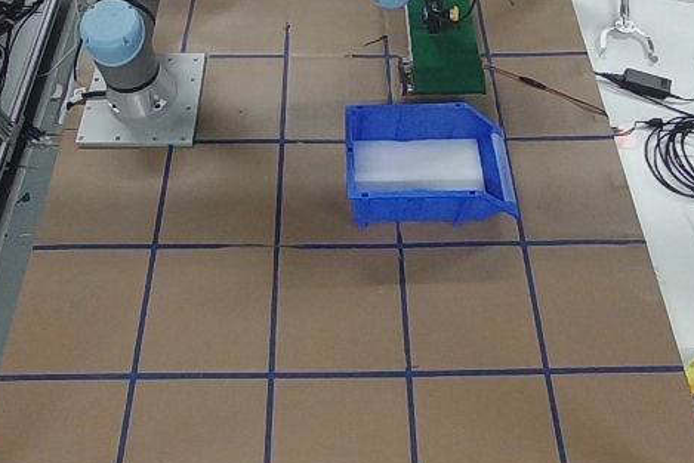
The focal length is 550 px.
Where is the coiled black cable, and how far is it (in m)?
(691, 156), 1.231 m
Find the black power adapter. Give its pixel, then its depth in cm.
(637, 80), 132.9 cm
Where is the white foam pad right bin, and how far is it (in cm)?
(389, 164), 111.6 cm
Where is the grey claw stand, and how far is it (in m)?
(625, 25), 1.419 m
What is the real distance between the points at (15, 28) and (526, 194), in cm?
211.3
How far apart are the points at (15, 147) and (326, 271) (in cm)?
154.8
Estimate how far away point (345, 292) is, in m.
1.016
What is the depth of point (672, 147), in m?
1.245
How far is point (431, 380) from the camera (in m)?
0.935
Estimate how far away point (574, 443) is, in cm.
88.7
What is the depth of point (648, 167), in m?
1.223
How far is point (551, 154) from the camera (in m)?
1.155
